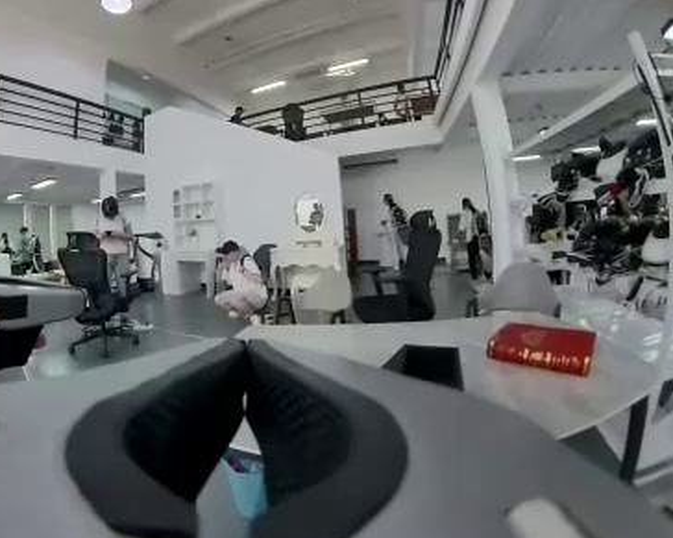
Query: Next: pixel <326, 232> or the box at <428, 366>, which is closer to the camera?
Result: the box at <428, 366>
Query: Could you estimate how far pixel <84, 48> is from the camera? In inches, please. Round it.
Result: 108 in
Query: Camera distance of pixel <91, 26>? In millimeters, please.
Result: 2697 mm
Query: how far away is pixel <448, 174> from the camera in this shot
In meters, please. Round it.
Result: 5.82 m
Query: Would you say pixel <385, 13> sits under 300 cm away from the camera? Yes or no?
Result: no
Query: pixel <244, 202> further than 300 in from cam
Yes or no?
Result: no
